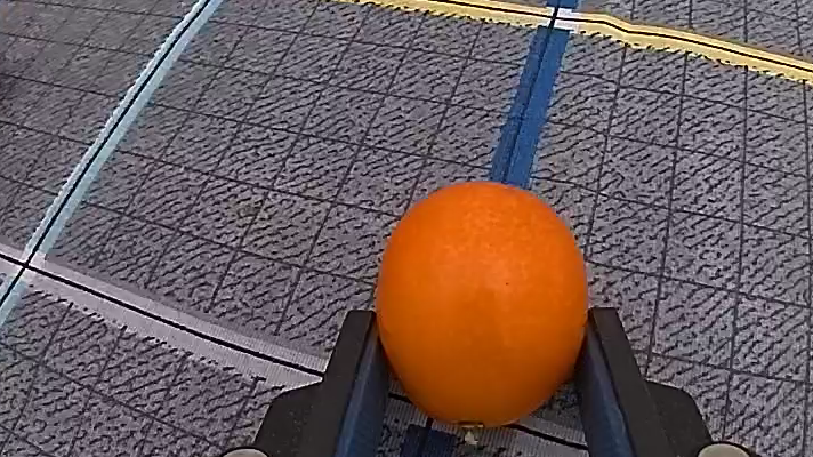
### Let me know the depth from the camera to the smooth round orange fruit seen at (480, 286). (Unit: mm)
Around 100 millimetres

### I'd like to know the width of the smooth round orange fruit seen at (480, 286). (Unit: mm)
Around 32 millimetres

